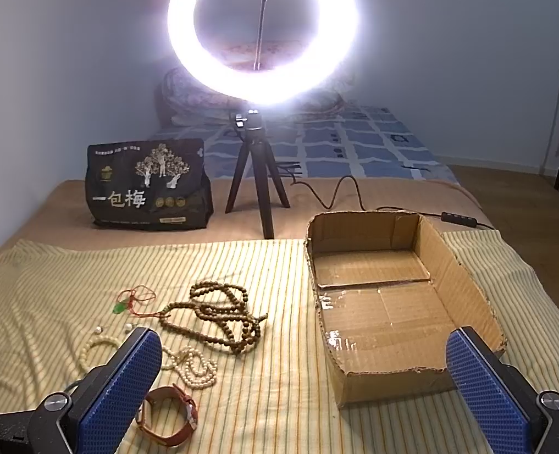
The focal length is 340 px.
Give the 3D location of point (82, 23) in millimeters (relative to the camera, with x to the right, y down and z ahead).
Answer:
(-561, -563, 699)

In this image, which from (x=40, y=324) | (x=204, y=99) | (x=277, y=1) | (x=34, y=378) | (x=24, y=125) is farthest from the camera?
(x=277, y=1)

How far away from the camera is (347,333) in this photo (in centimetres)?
35.0

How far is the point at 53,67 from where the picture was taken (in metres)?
0.633

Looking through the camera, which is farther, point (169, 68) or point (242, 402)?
point (169, 68)

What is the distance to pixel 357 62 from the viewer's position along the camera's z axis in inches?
61.39

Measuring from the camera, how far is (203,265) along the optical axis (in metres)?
0.473

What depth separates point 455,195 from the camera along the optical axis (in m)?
0.671

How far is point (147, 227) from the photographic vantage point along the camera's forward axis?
0.572m

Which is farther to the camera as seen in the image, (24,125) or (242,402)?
(24,125)

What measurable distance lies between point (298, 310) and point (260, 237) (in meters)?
0.185

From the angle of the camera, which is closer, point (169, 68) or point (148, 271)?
point (148, 271)

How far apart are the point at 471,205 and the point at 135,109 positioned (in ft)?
3.647

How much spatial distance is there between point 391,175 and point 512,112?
4.675ft

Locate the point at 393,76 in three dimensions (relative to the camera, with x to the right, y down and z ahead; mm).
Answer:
(585, -790, 1573)

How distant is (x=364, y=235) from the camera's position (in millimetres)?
474

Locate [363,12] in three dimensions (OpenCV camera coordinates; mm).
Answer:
(400, -1085, 1421)

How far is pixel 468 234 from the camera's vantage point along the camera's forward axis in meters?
0.511

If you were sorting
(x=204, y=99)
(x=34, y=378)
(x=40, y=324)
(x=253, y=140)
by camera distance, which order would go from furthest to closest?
(x=204, y=99) > (x=253, y=140) > (x=40, y=324) > (x=34, y=378)

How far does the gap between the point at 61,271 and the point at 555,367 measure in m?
0.700

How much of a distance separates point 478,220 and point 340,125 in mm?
777

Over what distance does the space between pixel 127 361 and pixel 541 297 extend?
1.682 feet

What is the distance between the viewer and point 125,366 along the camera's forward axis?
3.25 inches
